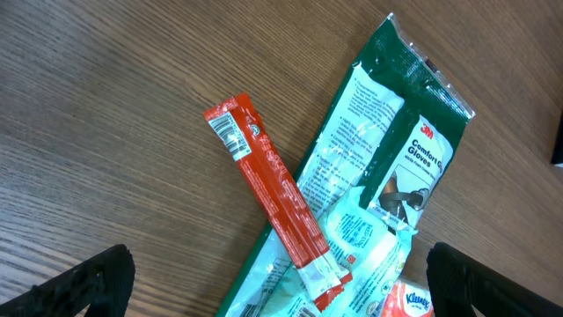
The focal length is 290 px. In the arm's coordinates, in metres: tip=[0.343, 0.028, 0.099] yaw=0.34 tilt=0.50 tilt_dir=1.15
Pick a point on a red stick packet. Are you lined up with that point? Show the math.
Red stick packet: pixel (233, 119)
Where the gripper would land: (223, 191)
Offset right in the image ≈ 0.006 m
Offset up in the image ≈ 0.051 m
Image right, in the arm's axes = (cos(yaw), sin(yaw)) = (cos(0.34), sin(0.34)) = (0.943, 0.333)
Image up, in the arm's axes = (-sin(yaw), cos(yaw)) = (-0.333, 0.943)
Move = offset right × image right + offset up × image up = 0.006 × (0.943, 0.333) + 0.051 × (-0.333, 0.943) = (-0.011, 0.050) m
Target = tip + move = (0.343, 0.028) + (-0.011, 0.050) = (0.332, 0.078) m
Length of the move = √((-0.011)² + 0.050²) = 0.051 m
Lined up (within 0.02 m)? 0.051 ≥ 0.02, so no
